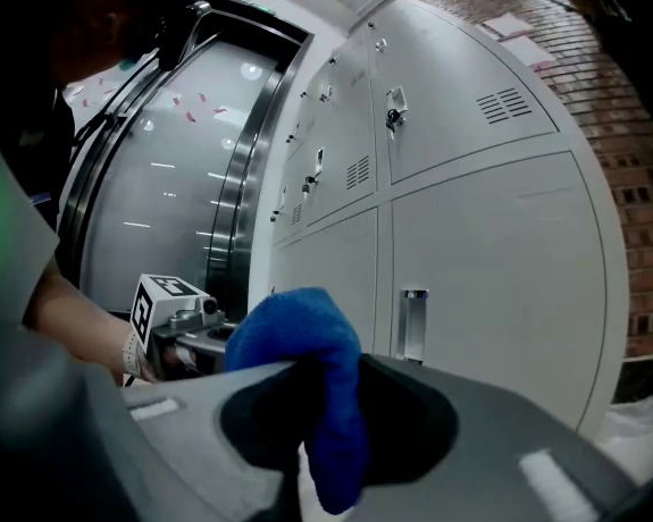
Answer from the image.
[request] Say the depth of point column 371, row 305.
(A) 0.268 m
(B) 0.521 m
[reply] (A) 0.268 m
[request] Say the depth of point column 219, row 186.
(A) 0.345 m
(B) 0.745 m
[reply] (B) 0.745 m
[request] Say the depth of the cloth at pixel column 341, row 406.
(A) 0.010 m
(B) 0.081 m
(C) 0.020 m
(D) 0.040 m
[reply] (B) 0.081 m
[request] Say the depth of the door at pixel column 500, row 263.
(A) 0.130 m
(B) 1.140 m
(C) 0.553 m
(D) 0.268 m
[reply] (A) 0.130 m
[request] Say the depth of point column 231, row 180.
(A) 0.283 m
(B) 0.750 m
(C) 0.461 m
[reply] (B) 0.750 m
